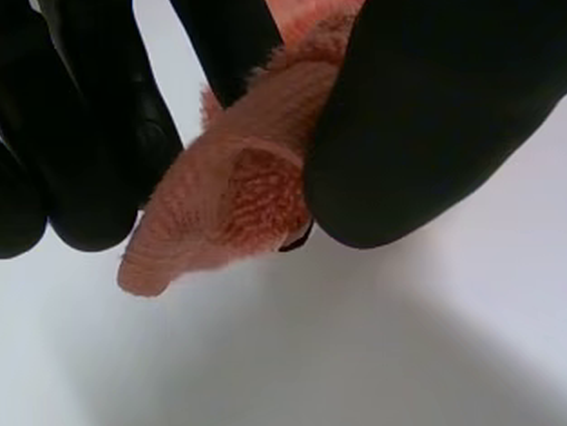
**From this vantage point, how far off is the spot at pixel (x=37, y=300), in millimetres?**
290

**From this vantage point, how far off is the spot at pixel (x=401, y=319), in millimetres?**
183

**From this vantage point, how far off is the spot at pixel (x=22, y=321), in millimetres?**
284

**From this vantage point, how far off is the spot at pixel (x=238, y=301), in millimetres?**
221

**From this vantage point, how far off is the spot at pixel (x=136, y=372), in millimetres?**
222

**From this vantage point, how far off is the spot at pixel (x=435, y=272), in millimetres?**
188

